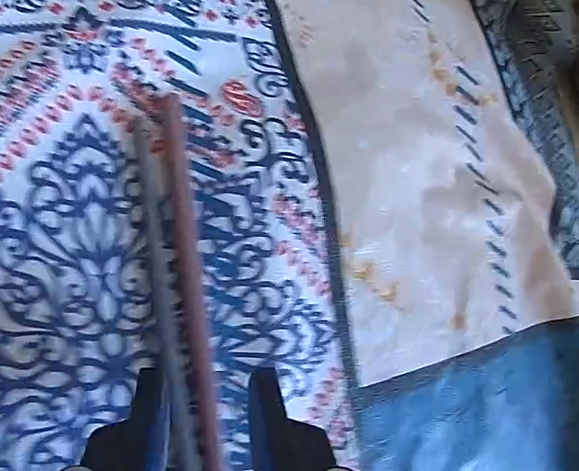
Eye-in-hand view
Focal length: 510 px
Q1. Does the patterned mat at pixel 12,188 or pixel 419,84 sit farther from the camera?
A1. Pixel 419,84.

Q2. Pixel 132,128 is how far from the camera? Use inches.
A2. 5.9 in.

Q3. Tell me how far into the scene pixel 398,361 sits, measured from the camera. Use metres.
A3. 0.182 m.

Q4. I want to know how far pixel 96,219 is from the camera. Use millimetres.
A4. 136 mm.

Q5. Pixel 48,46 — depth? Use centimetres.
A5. 14.0 cm.

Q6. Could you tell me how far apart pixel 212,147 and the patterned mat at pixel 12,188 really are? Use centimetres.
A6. 6.5 cm.

